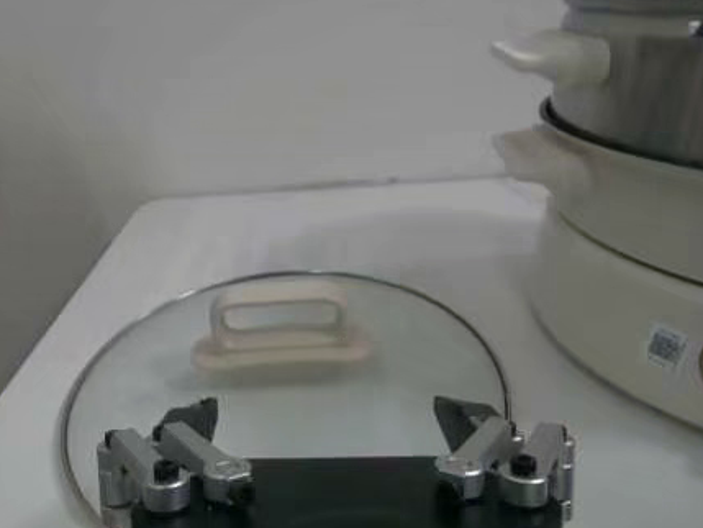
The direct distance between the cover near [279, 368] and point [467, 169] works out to 43.1 cm.
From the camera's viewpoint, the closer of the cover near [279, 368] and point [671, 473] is point [671, 473].
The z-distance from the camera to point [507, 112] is 66.9 cm.
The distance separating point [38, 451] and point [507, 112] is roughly 60.0 cm.
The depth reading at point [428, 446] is 30.2 cm.
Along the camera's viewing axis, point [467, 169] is 69.7 cm out.
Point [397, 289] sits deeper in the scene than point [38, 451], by 14.9 cm.
